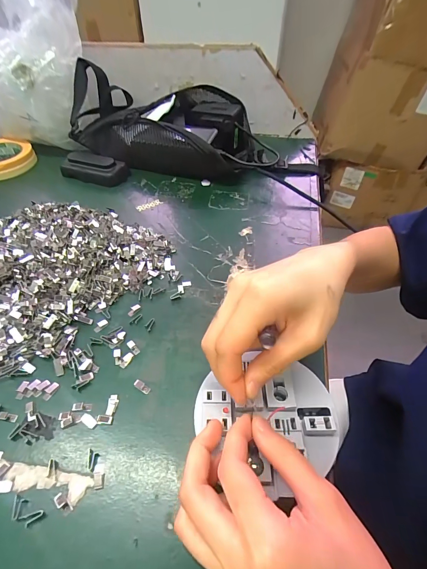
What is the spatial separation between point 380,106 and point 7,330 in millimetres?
1363

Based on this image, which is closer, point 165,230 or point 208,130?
point 165,230

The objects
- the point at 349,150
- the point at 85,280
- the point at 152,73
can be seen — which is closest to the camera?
the point at 85,280

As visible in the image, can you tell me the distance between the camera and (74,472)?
211 millimetres

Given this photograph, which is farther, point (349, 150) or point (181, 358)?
point (349, 150)

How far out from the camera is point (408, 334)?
0.617 m

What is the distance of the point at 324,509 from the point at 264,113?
56.9 centimetres

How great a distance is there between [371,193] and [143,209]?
1282 millimetres

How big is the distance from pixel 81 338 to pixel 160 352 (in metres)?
0.076

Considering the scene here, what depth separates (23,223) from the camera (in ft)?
1.234

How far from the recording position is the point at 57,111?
0.491 meters

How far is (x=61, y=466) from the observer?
0.214 metres

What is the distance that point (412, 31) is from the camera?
1.009 metres

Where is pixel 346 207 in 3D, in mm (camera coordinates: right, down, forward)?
(638, -368, 1444)

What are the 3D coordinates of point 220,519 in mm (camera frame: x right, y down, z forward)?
(4, 120, 154)

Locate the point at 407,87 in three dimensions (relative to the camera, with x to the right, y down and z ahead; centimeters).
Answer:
(70.0, -70.9, 108.7)

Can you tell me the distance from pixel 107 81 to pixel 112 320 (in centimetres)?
45.8

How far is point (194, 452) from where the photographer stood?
0.183 meters

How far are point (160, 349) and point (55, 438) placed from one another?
10.2 cm

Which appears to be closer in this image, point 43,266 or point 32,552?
point 32,552

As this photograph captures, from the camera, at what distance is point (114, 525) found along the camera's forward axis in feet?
0.624

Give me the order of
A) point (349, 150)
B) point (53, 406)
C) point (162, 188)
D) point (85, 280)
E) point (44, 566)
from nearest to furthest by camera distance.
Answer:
point (44, 566)
point (53, 406)
point (85, 280)
point (162, 188)
point (349, 150)

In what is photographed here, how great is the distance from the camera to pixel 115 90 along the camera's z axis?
52.1 cm
